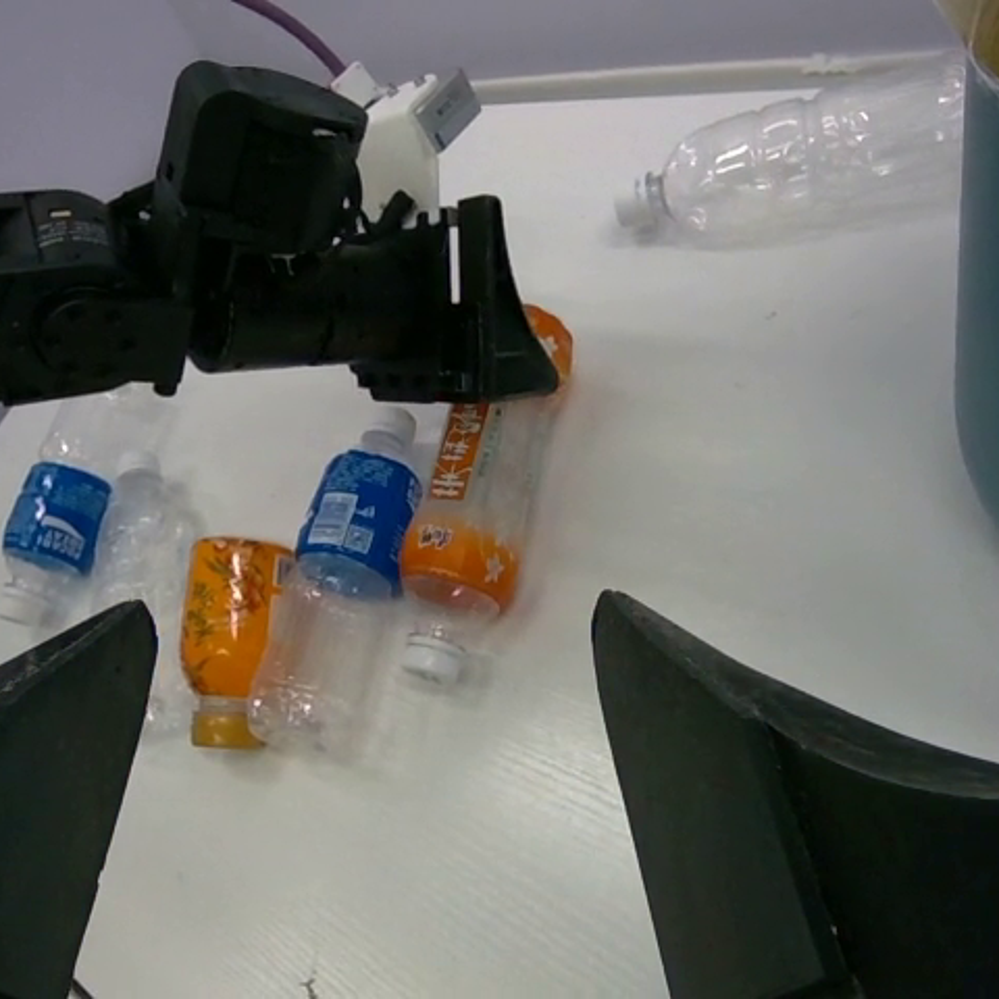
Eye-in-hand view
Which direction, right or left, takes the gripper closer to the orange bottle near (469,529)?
right
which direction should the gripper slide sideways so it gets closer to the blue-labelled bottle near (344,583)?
left
